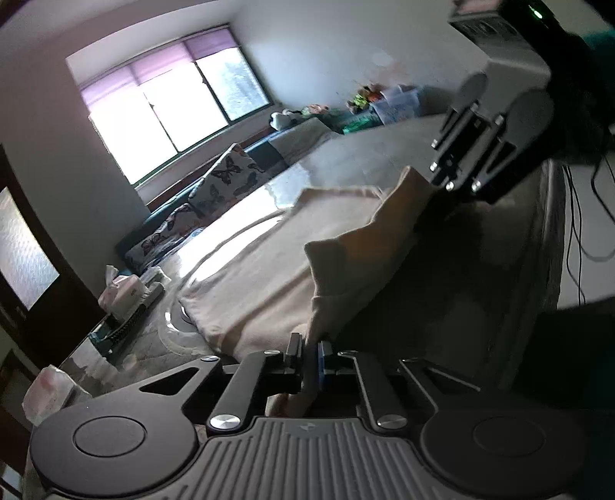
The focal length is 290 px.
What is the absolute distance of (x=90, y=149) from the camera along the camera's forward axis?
5.143 feet

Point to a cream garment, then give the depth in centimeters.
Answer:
[250,277], 35.7 centimeters

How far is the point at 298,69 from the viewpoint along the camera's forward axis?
2.560 metres

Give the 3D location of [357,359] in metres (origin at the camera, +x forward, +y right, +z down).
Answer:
(0.101, 0.018, 0.032)

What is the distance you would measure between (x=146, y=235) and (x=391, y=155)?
1932mm

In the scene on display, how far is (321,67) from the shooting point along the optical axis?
236.9 centimetres

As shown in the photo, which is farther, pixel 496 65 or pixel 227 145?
pixel 227 145

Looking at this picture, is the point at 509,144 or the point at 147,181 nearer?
the point at 509,144

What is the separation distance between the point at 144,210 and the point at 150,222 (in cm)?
17.8

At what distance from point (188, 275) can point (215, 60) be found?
3.455 meters

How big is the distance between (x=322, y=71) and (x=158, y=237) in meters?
2.253

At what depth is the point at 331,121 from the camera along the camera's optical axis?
260.0 cm

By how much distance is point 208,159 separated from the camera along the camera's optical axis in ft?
8.892

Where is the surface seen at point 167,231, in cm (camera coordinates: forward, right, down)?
(185.4, -101.6, -28.5)

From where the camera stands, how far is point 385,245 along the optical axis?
0.621ft

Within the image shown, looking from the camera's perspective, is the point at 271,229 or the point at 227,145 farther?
the point at 227,145

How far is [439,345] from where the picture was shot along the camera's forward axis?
0.159m

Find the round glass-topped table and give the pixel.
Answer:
[365,154]

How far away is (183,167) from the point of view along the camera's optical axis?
2.581 metres
